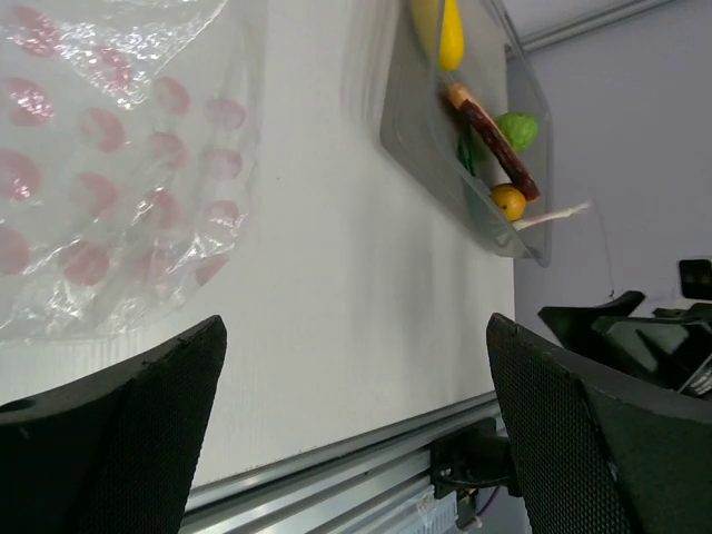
1. the depth at pixel [225, 247] in m? No need to be exact. Just the number.
0.32
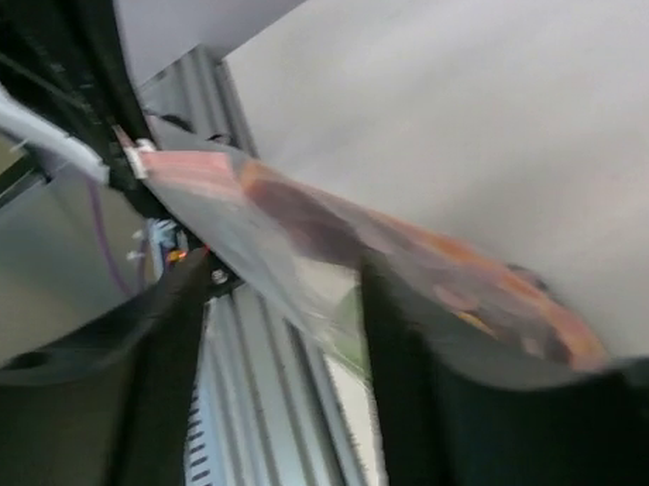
2. the depth at pixel [95, 72] in m? No need to be exact. Just the number.
0.22
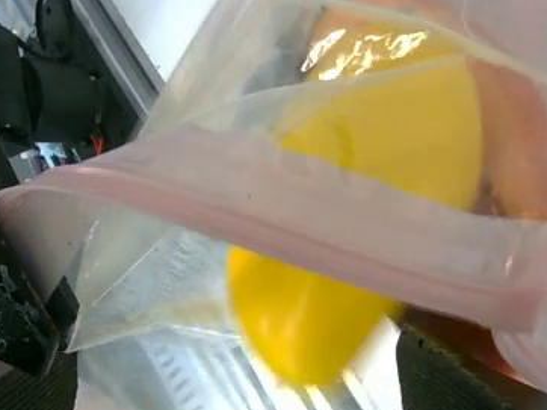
3. the depth at pixel [135, 127] in m? No need to be exact. Just the number.
0.46
